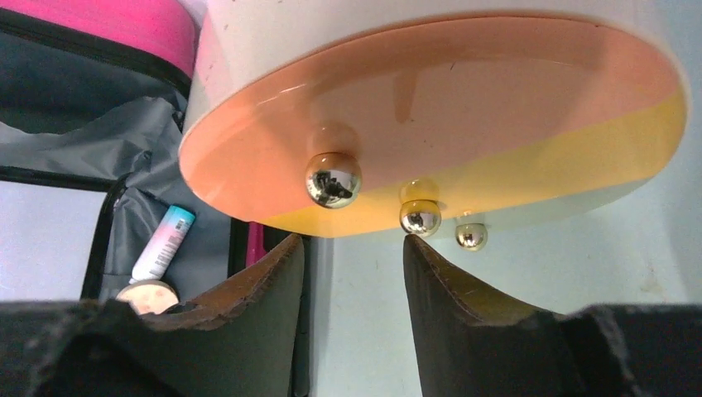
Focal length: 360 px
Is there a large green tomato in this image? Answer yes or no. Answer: No.
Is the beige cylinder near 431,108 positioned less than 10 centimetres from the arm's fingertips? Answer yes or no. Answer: Yes.
